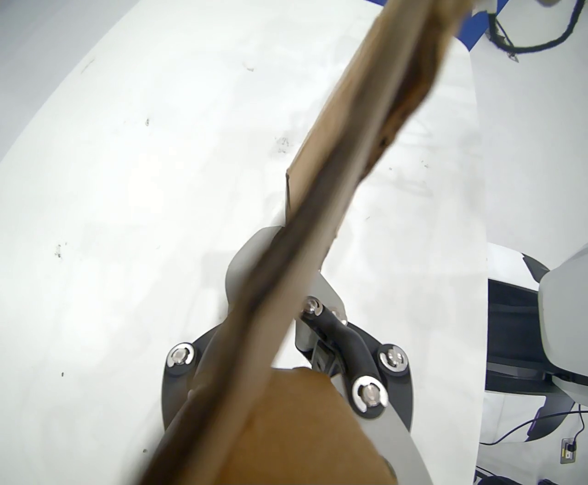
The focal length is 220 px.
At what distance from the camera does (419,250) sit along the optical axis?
0.824ft

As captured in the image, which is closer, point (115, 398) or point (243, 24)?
point (115, 398)

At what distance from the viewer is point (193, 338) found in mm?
198

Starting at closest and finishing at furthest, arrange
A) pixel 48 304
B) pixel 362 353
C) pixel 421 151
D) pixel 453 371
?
1. pixel 362 353
2. pixel 48 304
3. pixel 453 371
4. pixel 421 151

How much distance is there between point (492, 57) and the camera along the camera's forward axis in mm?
1726

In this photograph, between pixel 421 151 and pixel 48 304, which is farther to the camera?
pixel 421 151

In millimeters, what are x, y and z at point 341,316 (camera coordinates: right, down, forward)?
(23, 28, 90)

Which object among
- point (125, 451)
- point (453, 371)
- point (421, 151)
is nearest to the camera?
point (125, 451)

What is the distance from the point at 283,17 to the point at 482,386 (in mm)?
583

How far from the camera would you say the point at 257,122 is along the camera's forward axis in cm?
27.5

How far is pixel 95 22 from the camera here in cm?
30.0

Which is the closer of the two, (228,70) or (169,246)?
(169,246)

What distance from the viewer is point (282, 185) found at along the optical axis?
25.3 centimetres

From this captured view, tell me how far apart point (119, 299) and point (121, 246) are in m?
0.052

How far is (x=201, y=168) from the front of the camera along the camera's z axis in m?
0.248

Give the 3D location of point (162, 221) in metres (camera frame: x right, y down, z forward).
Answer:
(-0.127, -0.027, 0.225)

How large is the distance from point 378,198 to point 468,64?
36.1cm

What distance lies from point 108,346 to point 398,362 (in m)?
0.232

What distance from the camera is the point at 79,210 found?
217 millimetres

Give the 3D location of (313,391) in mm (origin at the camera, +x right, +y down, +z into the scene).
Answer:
(8, 40, 61)

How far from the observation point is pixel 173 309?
203mm

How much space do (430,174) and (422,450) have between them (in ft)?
1.012

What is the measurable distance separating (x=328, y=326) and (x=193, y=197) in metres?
0.211
